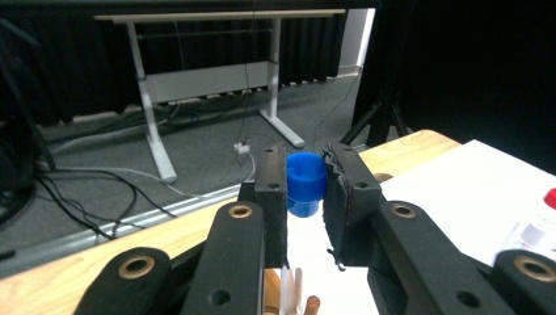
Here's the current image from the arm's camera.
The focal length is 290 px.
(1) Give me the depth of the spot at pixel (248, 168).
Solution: 1497 mm.
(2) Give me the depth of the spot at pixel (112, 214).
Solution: 1187 mm.
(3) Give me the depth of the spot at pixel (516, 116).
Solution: 919 mm.
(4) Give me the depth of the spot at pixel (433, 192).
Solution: 428 mm.
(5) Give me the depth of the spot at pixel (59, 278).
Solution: 304 mm.
